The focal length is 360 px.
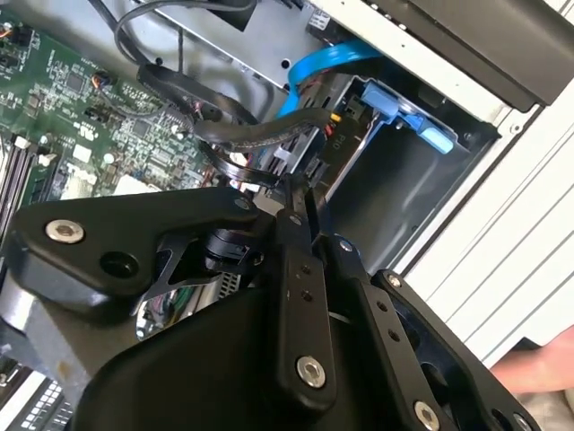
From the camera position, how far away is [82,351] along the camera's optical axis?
6.2cm

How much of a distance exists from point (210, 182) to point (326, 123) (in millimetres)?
177

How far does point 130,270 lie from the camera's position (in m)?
0.07

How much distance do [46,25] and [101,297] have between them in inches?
12.25

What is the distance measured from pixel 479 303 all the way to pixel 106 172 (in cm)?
40.3

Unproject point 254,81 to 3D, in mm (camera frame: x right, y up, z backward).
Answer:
(-26, 110, -293)

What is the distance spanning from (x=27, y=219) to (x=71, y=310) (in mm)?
20

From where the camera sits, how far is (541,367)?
558 mm

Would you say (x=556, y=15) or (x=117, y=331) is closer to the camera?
(x=117, y=331)

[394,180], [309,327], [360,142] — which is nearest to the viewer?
[309,327]

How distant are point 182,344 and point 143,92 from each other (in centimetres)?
26.9

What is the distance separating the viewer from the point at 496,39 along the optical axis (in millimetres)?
137

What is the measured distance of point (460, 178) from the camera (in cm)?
16.7

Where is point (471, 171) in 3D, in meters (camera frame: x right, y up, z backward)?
(0.085, 0.020, -0.161)

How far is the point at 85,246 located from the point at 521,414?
0.10 metres

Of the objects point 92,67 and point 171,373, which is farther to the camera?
point 92,67

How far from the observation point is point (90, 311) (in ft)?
0.22

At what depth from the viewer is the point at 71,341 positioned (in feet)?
0.20

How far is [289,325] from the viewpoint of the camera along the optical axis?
0.07 metres

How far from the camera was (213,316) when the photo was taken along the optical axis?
7.7 cm

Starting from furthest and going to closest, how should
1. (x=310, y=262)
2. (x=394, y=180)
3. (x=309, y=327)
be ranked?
(x=394, y=180) > (x=310, y=262) > (x=309, y=327)

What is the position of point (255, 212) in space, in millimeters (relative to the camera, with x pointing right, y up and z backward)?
(-10, 1, -114)

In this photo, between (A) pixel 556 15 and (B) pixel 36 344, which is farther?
(A) pixel 556 15
